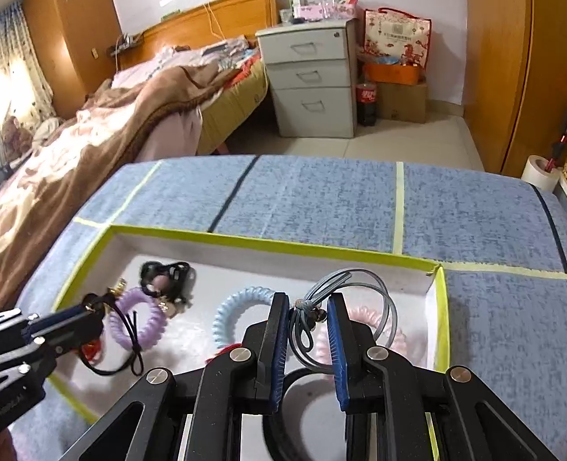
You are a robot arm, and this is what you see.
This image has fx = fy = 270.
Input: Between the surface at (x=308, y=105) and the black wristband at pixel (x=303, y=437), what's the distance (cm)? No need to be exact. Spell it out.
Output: One hundred twenty-nine centimetres.
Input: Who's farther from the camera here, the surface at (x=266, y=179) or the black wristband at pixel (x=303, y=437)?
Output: The surface at (x=266, y=179).
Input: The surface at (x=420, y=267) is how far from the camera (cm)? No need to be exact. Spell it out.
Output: Fourteen centimetres.
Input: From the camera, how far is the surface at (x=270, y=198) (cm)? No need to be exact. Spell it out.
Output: Twenty-five centimetres.
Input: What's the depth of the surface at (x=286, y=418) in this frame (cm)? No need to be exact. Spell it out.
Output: Twelve centimetres.
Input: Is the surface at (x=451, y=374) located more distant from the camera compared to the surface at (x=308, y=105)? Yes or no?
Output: No.
